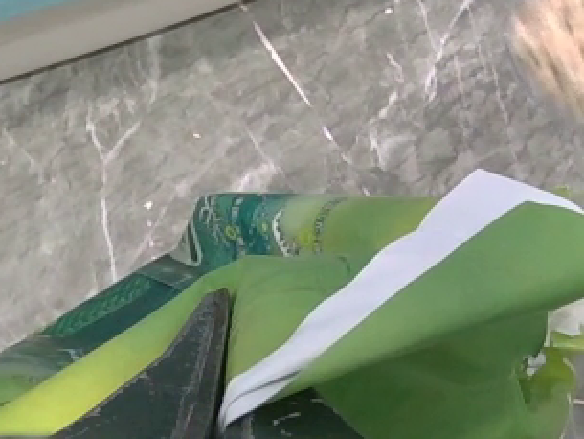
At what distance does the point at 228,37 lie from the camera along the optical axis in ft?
1.391

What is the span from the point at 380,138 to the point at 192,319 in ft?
0.931

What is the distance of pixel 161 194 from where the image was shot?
390 millimetres

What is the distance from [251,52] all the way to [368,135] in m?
0.082

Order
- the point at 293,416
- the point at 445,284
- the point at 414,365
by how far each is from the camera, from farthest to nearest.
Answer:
1. the point at 414,365
2. the point at 445,284
3. the point at 293,416

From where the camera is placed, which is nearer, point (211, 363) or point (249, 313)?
point (211, 363)

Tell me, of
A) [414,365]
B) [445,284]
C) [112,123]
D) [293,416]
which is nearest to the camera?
[293,416]

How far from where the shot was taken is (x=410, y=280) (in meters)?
0.110

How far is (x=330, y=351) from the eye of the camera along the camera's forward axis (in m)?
0.100

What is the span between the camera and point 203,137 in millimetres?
402

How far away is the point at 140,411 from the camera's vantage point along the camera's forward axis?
0.289ft

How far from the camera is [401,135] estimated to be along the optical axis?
399mm

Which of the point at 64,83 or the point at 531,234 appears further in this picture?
the point at 64,83

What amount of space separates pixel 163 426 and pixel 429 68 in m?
0.358

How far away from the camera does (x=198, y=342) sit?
0.115 m

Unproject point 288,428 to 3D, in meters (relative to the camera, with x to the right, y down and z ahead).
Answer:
(0.000, 0.023, 0.083)

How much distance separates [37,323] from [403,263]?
0.292m

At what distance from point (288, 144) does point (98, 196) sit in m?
0.103

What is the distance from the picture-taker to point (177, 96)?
16.18 inches

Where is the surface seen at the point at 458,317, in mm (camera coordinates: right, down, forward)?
(24, 14, 108)

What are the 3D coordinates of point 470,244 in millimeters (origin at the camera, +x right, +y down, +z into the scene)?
(27, 4, 115)

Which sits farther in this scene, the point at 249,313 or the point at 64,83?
the point at 64,83

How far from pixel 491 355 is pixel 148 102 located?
29.6cm
